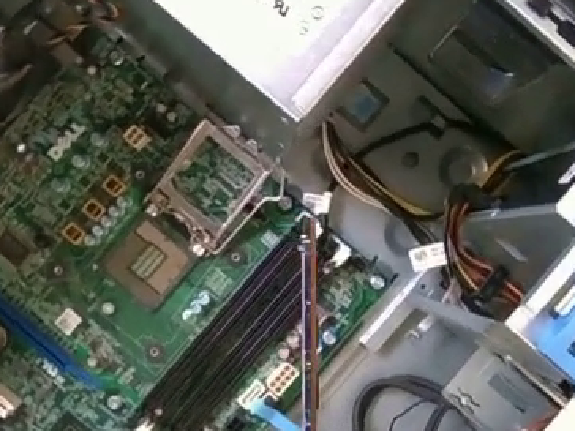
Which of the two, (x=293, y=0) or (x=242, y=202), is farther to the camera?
(x=242, y=202)

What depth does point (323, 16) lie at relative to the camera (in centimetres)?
23.4

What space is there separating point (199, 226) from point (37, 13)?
0.455 feet

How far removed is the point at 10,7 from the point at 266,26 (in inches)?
5.56

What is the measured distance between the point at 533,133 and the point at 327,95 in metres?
0.132

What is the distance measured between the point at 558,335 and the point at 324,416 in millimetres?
193

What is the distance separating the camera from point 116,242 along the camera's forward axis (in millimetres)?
367

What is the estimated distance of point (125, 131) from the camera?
37.0cm

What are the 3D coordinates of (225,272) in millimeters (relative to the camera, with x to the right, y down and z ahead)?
(-37, 34, 369)

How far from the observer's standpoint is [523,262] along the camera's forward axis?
31.9cm

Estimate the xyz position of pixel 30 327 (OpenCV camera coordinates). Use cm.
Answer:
(-15.1, 6.6, 35.8)

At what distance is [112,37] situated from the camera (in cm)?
37.6

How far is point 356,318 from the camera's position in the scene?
0.372m

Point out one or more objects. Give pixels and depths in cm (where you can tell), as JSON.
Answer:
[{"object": "green motherboard", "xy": [63, 289], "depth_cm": 36.5}, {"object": "ram", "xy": [310, 337]}]

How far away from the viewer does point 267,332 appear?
0.362m

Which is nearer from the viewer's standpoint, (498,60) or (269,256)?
(498,60)

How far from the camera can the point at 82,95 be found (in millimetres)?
370

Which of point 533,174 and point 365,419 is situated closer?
point 533,174
